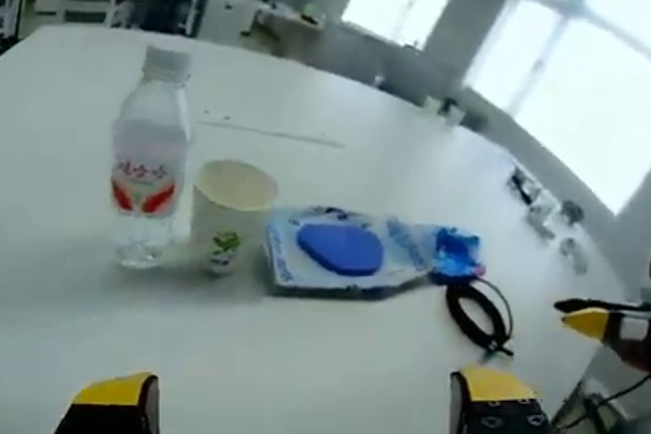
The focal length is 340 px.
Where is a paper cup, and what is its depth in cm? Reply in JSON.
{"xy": [233, 192], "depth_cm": 27.8}
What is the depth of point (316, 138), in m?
0.597
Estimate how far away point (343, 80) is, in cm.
111.0
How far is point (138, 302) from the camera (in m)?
0.237
